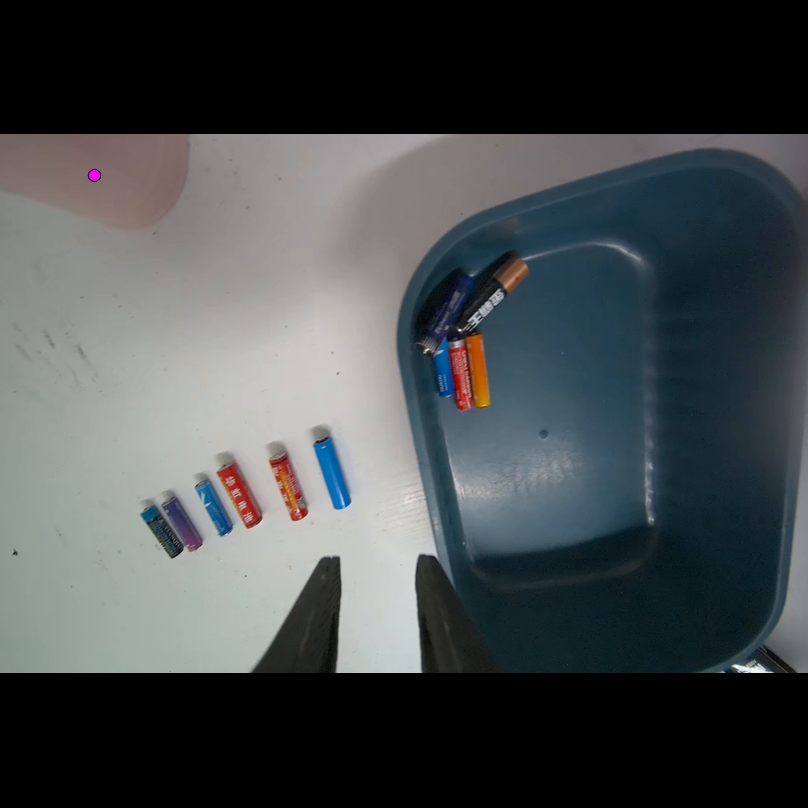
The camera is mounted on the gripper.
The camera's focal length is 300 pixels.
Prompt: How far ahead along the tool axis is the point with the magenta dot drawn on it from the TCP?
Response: ~0.112m.

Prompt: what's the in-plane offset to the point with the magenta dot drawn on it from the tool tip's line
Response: Left by 0.138m, then up by 0.113m.

